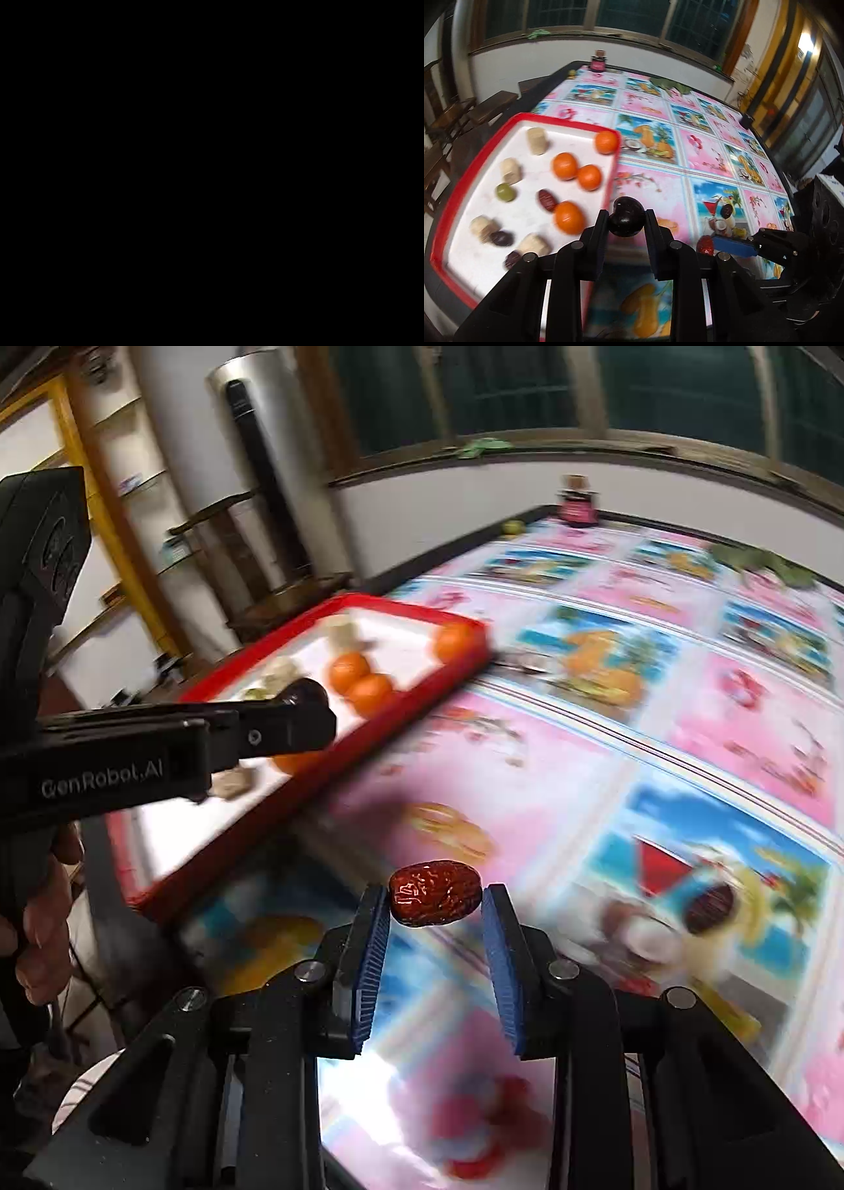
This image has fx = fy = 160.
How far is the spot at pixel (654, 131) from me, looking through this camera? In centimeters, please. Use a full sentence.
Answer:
Looking through the camera, the spot at pixel (654, 131) is about 33.8 cm away.
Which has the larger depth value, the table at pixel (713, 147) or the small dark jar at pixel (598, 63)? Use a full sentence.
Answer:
When the table at pixel (713, 147) and the small dark jar at pixel (598, 63) are compared by camera distance, the farther is the small dark jar.
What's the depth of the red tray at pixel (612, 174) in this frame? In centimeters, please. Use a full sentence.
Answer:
Relative to the camera, the red tray at pixel (612, 174) sits at a depth of 20.9 cm.
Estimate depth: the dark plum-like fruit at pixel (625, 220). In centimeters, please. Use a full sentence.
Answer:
Measured from the camera, the dark plum-like fruit at pixel (625, 220) is 10.9 cm away.
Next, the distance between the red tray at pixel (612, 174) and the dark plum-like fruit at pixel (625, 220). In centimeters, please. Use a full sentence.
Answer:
The actual distance between the red tray at pixel (612, 174) and the dark plum-like fruit at pixel (625, 220) is close to 10.6 cm.
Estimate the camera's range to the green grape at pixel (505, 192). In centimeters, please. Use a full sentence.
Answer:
Seen from the camera, the green grape at pixel (505, 192) lies at a depth of 15.8 cm.
